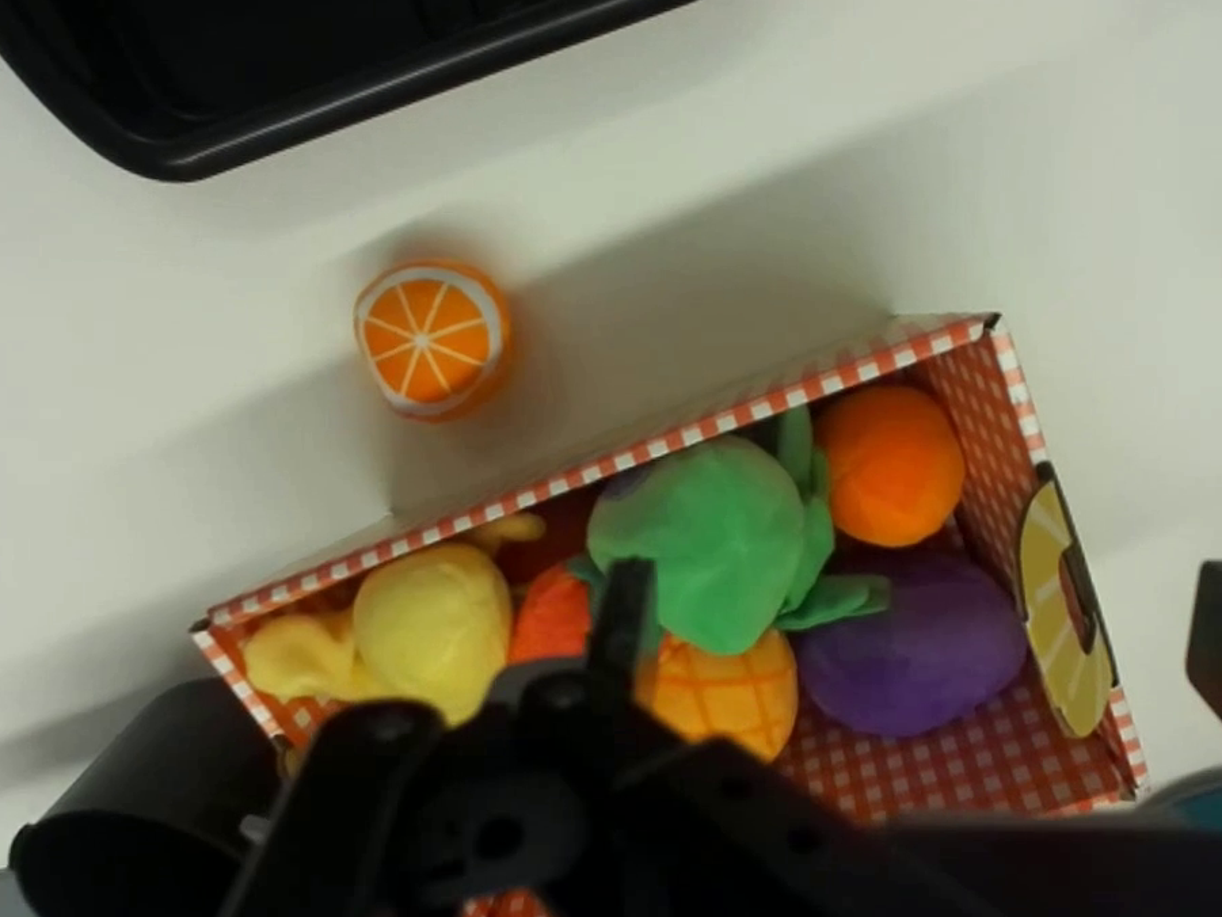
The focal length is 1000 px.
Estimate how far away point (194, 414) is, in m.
0.389
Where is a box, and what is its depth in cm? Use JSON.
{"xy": [1002, 763], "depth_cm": 35.7}
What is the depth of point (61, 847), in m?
0.375
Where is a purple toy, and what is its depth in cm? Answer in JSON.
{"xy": [901, 668], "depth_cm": 34.7}
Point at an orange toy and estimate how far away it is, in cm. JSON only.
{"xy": [430, 311], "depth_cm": 33.1}
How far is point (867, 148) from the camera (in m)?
0.345
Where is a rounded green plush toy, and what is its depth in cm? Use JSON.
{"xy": [719, 512], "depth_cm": 28.9}
